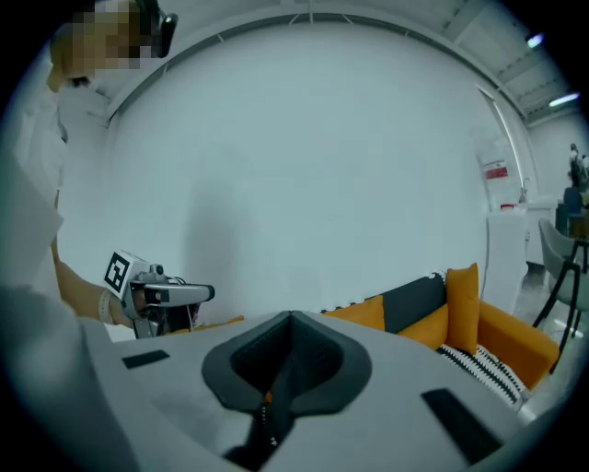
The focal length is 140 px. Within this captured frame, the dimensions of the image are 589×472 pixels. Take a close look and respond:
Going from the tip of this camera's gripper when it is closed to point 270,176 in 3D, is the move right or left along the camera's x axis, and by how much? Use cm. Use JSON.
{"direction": "left", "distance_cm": 9.2}

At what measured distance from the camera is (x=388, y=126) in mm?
470

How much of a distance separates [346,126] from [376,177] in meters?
0.255

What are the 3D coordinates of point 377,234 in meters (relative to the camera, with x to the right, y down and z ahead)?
(0.337, -0.010, 0.519)

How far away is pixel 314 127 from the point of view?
1.619 ft

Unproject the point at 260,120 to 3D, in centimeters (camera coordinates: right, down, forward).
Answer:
(-15.1, -51.6, 50.1)

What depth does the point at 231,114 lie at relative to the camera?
0.504m

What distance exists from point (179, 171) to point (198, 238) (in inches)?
14.12

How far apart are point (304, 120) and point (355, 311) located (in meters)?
0.763

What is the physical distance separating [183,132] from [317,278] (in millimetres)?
1005

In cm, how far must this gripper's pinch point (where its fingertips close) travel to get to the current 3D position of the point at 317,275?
46.0

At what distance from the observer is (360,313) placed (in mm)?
395

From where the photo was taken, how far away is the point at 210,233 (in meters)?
0.552

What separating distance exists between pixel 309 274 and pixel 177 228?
66.2 centimetres

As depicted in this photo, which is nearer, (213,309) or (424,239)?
(424,239)

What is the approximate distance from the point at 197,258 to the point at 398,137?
109.2 centimetres

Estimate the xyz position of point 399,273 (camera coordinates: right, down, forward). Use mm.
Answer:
(466, 161, 525)

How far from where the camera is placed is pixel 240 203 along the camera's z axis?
537 mm

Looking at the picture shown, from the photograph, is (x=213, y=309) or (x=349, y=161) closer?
(x=349, y=161)

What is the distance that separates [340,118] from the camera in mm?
482

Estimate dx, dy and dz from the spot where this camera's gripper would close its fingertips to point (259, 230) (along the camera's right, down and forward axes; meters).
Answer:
(-0.136, -0.081, 0.436)

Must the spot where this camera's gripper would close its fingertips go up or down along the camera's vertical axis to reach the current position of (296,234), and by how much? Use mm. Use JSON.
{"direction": "up", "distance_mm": 62}

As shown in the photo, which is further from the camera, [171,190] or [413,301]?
[171,190]

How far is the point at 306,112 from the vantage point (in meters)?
0.488

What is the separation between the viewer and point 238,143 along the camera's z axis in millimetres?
515
